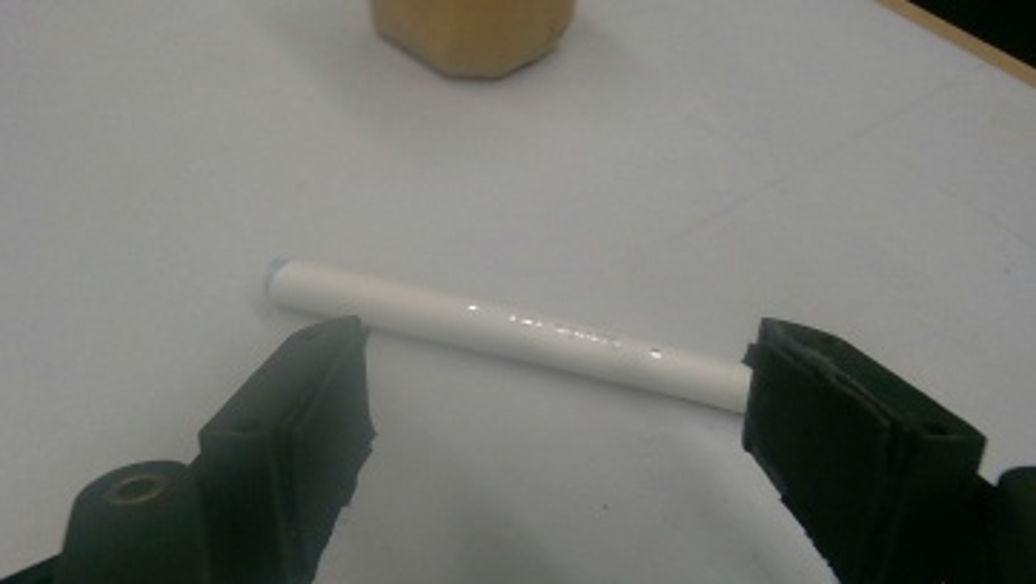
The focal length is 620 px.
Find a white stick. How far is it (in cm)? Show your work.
Location: (402, 307)
Edge pixels: (503, 357), (514, 310)
Apparent size = √((514 − 503)² + (357 − 310)²) = 48 px
Actual size ≈ 1.2 cm
Depth = focal length × actual size ÷ apparent size = 620 × 1.2 ÷ 48 = 15.5 cm
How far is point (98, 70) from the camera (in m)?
0.206
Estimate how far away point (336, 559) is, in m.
0.127
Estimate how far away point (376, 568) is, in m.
0.127
